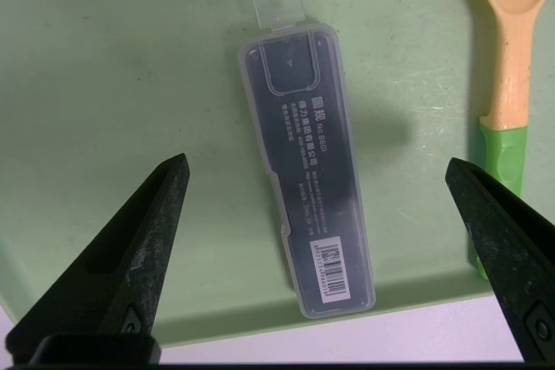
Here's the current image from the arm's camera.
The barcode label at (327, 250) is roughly 13 mm across.
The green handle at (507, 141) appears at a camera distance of 133 mm.
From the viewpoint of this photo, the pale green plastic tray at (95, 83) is 136 mm away.
